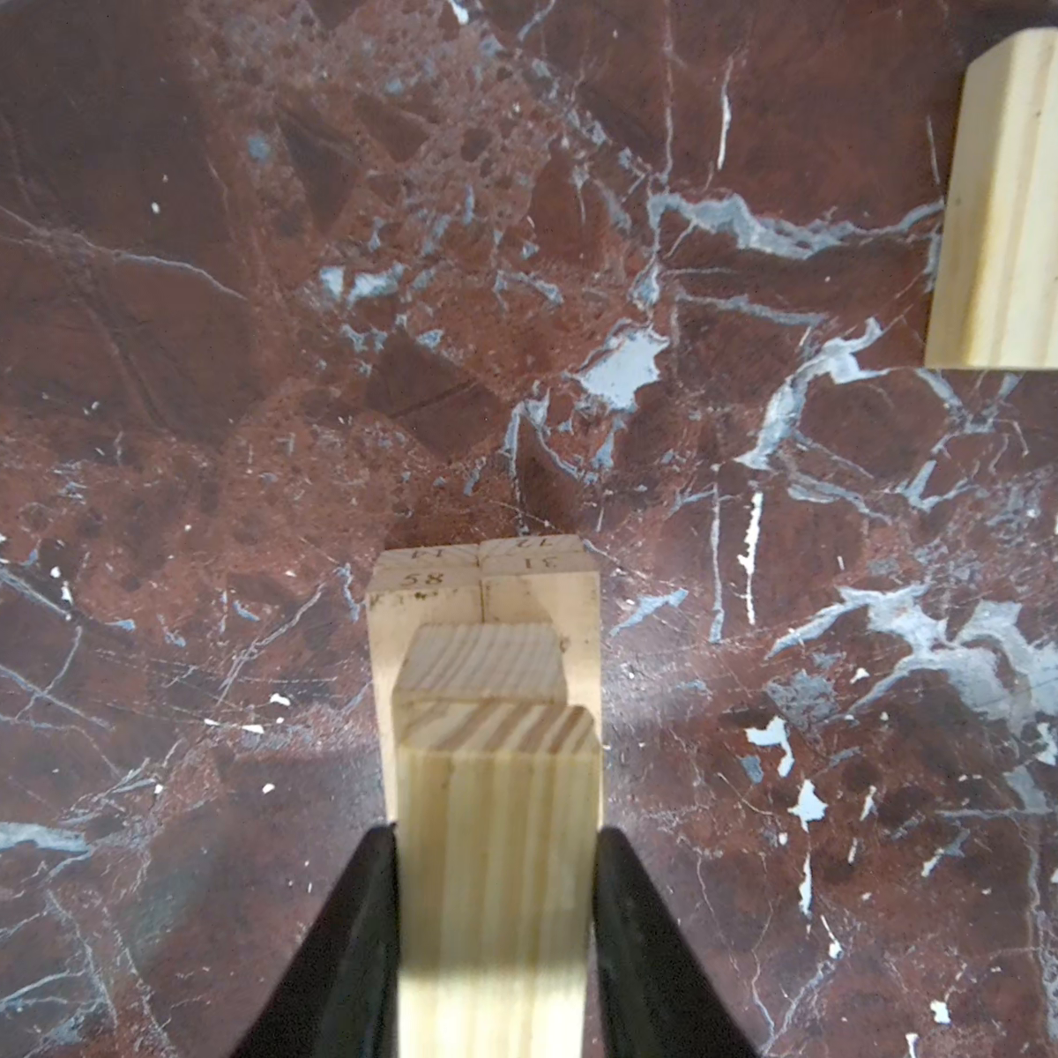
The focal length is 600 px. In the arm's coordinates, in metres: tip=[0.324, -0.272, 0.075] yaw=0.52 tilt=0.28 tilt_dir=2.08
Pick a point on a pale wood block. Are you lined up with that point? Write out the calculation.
Pale wood block: at (1056, 97)
Spot straight below the gripper: (498, 870)
Error right in the image ≈ 0.113 m
Error up in the image ≈ 0.124 m
Image right, in the arm's axes = (cos(yaw), sin(yaw)) = (cos(0.52), sin(0.52)) = (0.868, 0.497)
Image up, in the arm's axes = (-sin(yaw), cos(yaw)) = (-0.497, 0.868)
Move = error right × image right + error up × image up = 0.113 × (0.868, 0.497) + 0.124 × (-0.497, 0.868) = (0.036, 0.164) m
Target = tip + move = (0.324, -0.272) + (0.036, 0.164) = (0.360, -0.108) m
Distance to move = √(0.036² + 0.164²) = 0.168 m
Lined up (within 0.02 m)? 0.168 ≥ 0.02, so no
